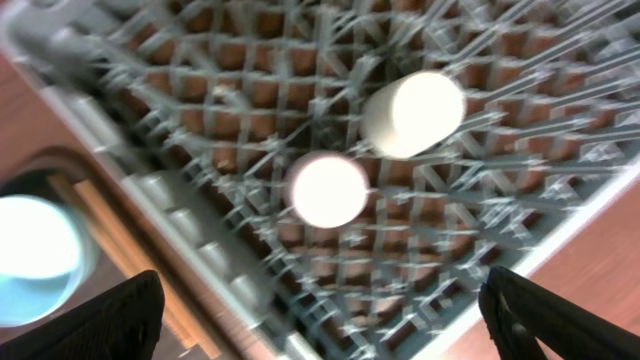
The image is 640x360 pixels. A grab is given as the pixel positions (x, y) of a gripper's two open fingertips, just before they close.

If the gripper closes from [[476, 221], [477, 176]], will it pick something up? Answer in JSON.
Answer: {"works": true}

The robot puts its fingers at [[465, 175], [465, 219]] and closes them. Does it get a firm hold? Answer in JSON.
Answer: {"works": true}

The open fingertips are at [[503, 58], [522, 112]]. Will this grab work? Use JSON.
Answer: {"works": true}

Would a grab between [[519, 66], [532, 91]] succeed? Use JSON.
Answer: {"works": true}

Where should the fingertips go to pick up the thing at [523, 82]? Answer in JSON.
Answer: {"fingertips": [[500, 74], [515, 103]]}

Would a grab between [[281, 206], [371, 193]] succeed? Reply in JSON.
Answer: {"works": true}

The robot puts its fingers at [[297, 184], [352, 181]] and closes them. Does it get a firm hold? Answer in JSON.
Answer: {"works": false, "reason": "too_narrow"}

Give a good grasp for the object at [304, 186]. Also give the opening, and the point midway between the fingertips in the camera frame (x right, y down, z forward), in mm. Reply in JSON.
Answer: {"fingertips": [[285, 212], [364, 161]], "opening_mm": 80, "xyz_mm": [7, 7, 279]}

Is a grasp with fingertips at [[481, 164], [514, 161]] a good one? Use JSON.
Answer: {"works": false, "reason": "finger_hits_object"}

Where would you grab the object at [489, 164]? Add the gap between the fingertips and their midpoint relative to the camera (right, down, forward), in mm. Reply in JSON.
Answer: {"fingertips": [[495, 146], [500, 180]], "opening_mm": 36, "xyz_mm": [192, -16, 342]}

